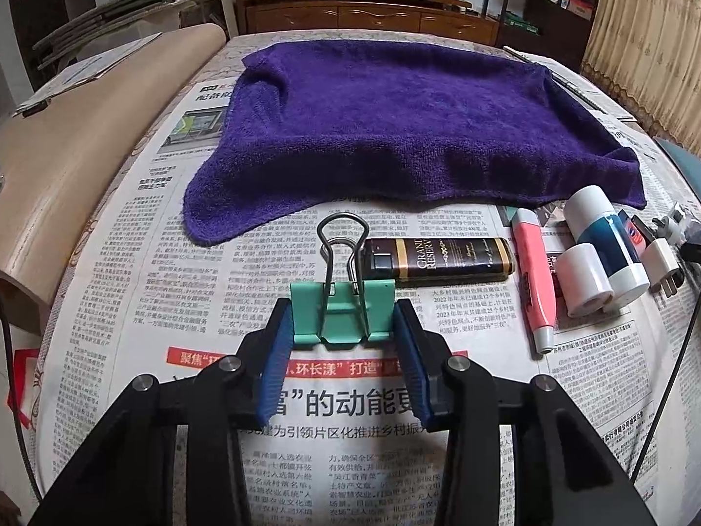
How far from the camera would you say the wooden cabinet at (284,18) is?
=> 158.4 centimeters
